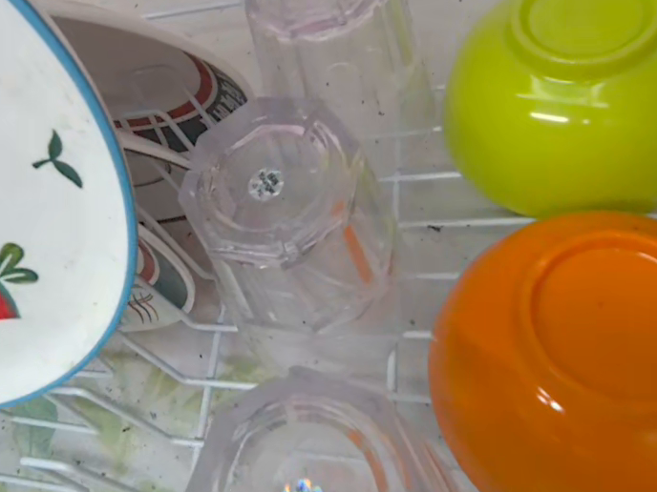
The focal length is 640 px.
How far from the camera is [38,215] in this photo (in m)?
0.169

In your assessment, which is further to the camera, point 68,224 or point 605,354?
point 605,354

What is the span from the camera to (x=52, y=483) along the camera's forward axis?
30.8 cm

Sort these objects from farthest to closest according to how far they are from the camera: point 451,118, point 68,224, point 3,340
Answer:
1. point 451,118
2. point 3,340
3. point 68,224

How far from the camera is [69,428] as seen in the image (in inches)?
12.44

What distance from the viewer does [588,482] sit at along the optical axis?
0.659 feet

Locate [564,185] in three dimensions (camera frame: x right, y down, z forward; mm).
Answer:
(90, -23, 274)

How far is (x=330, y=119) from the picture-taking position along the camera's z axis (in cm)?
23.4

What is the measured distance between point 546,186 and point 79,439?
0.246 meters

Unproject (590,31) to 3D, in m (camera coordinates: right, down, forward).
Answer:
(0.097, -0.077, 0.264)

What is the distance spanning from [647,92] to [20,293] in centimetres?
22.9

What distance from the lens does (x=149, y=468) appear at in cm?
30.4

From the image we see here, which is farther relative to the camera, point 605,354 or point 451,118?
point 451,118

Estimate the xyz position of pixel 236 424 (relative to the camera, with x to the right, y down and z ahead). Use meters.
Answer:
(-0.028, 0.049, 0.189)

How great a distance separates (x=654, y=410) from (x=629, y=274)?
40 mm

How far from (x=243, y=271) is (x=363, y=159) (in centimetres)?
5.7

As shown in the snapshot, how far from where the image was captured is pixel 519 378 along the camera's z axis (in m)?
0.219

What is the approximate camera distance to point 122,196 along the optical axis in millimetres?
160

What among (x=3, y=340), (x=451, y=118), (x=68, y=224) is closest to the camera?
(x=68, y=224)

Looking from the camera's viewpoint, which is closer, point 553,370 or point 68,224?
point 68,224

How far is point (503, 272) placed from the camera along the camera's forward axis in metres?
0.236

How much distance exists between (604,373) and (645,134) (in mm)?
93

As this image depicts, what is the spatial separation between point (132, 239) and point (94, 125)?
0.033 m
